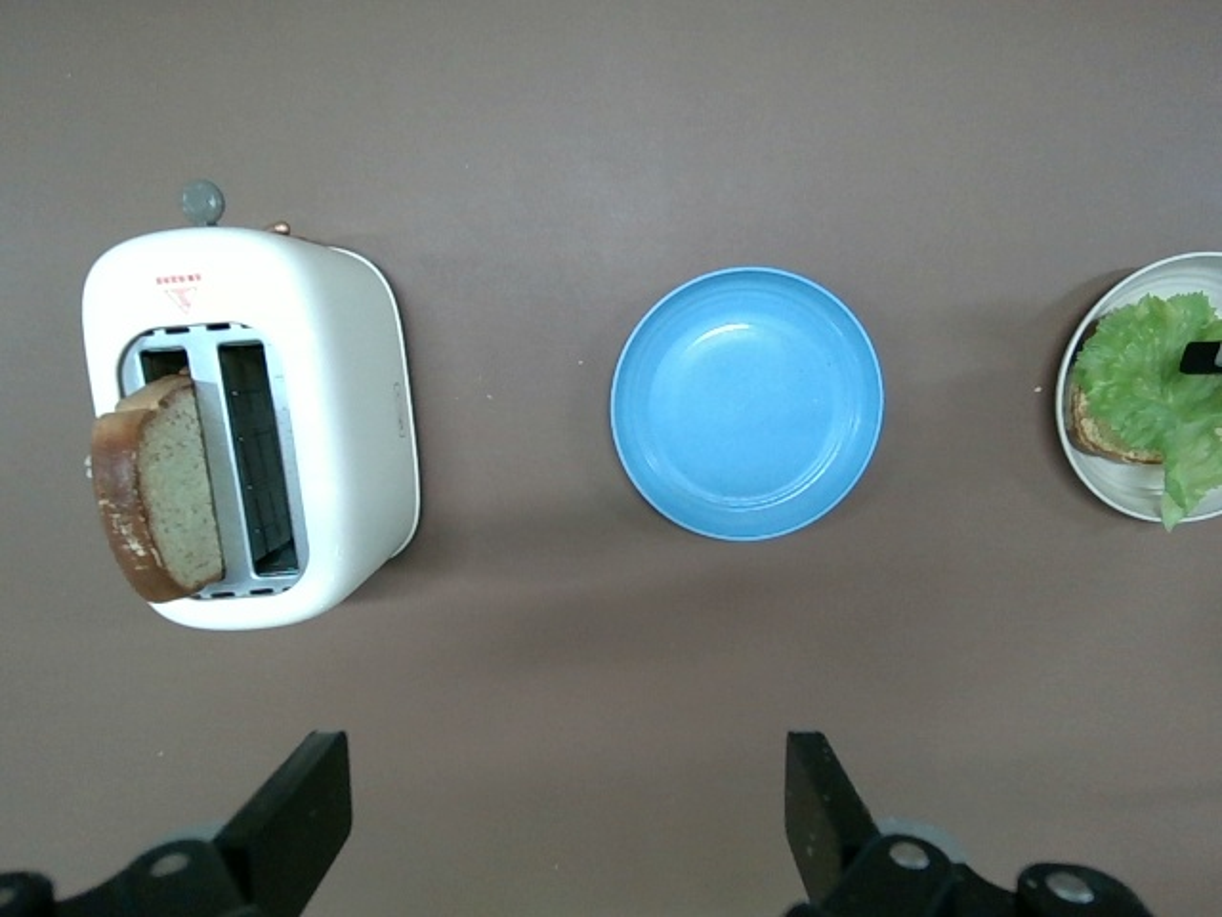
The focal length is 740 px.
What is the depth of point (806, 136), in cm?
52.7
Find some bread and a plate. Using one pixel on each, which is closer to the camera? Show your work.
Bread: at (149, 463), depth ≈ 34.6 cm
Plate: at (749, 377), depth ≈ 55.0 cm
Comparison: 34.6 < 55.0
Closer to the camera: bread
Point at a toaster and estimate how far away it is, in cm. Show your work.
Position in the image: (281, 325)
Edge pixels: (227, 227), (284, 622)
Apparent size = √((284 - 227)² + (622 - 227)²) = 399 px
True size ≈ 21.5 cm
Depth = focal length × true size / apparent size = 740 × 21.5 / 399 = 39.9 cm
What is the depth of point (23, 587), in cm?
57.5
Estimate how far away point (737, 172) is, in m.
0.531
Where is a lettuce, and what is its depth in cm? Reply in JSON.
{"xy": [1159, 409], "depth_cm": 52.5}
